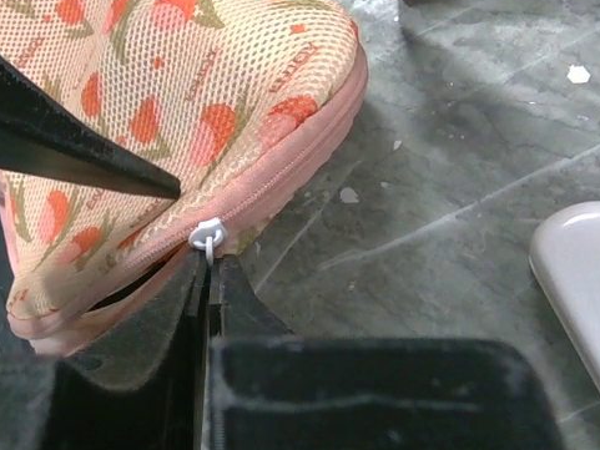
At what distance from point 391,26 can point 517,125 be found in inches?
2.75

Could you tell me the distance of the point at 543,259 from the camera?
0.544ft

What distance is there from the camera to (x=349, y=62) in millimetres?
166

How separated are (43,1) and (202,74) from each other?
0.113m

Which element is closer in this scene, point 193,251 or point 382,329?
point 193,251

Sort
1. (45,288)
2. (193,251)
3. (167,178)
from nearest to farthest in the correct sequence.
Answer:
1. (193,251)
2. (167,178)
3. (45,288)

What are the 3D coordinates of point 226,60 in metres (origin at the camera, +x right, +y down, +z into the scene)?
(-0.025, -0.056, 0.181)

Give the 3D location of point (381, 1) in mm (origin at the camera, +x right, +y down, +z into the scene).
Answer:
(36, -100, 244)

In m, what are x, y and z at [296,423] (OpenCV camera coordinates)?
(0.000, 0.011, 0.032)

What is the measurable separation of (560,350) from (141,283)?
0.458 feet

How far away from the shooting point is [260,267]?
0.786ft

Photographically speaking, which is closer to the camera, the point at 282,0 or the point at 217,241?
the point at 217,241

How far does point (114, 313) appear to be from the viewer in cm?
16.0

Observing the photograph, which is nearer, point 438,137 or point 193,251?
point 193,251

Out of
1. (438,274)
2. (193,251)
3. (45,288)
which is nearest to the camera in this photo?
(193,251)

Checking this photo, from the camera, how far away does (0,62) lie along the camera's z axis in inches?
4.28

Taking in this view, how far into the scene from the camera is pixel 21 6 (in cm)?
23.8

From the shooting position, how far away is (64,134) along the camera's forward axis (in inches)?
4.88

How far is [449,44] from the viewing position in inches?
8.97

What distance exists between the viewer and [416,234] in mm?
218

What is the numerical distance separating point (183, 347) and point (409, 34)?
192 mm

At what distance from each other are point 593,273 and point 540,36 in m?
0.103

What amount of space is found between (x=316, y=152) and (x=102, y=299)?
0.077m
